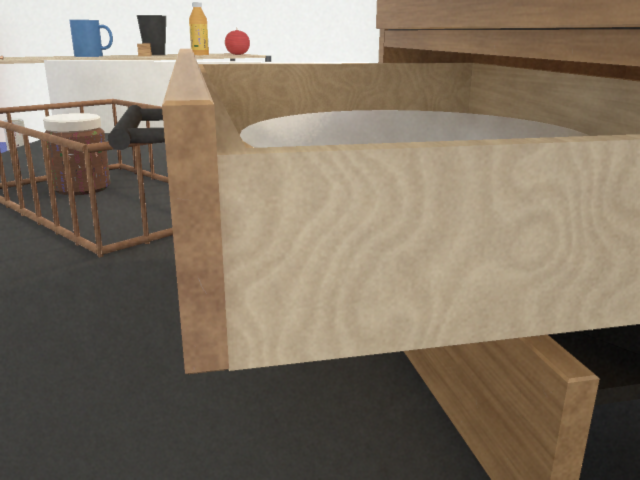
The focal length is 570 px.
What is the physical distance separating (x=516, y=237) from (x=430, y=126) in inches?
12.69

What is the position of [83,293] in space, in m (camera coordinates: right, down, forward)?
(-0.190, 0.043, 0.458)

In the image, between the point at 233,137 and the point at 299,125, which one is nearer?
the point at 233,137

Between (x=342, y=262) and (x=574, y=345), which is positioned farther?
(x=574, y=345)

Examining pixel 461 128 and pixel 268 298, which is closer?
pixel 268 298

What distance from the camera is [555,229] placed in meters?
0.170

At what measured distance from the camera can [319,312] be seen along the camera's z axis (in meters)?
0.162

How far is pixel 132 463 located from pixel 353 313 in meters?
0.176

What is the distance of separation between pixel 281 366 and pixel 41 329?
0.178m

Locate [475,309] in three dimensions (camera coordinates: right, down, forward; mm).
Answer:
(47, 21, 174)

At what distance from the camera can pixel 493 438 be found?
0.242 meters

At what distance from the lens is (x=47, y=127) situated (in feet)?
2.313

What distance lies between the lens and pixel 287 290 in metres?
0.158

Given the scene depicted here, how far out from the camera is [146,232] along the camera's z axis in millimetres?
561

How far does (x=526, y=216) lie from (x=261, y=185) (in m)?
0.078

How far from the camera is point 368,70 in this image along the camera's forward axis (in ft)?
1.846

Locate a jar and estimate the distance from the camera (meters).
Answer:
(80,133), 0.707 meters

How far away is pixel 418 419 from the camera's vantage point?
0.312 metres
